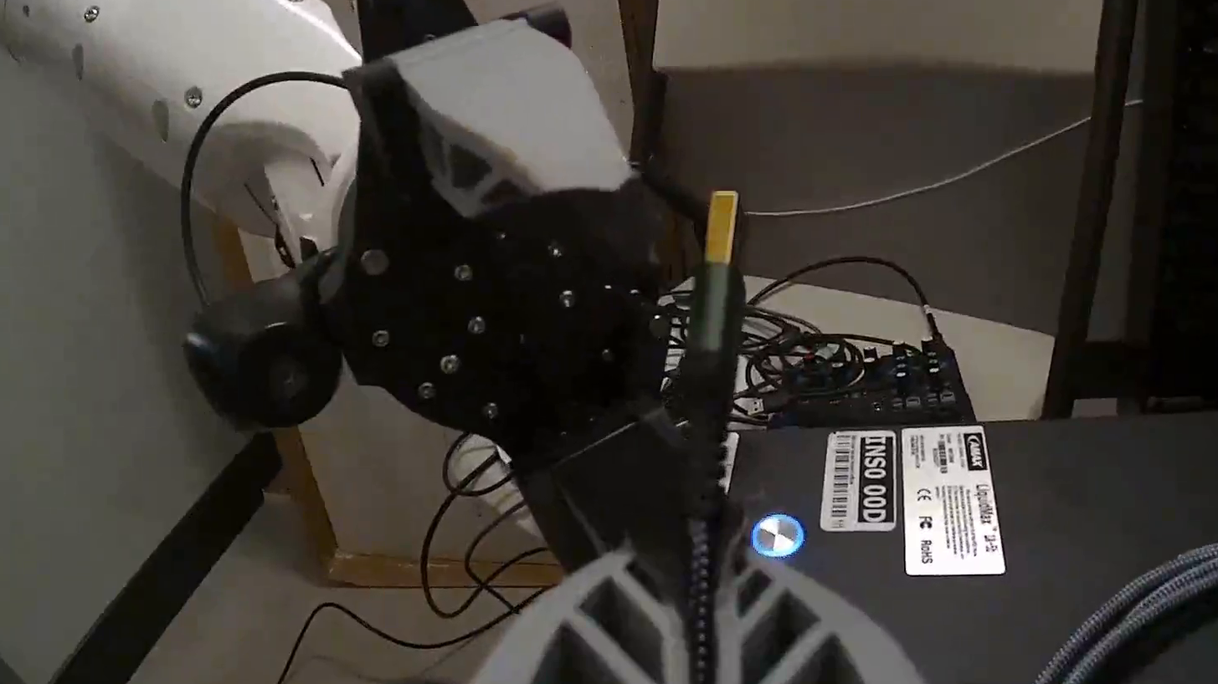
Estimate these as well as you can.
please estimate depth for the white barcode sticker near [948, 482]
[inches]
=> 11.1 inches.
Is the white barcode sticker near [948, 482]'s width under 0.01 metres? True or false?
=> False
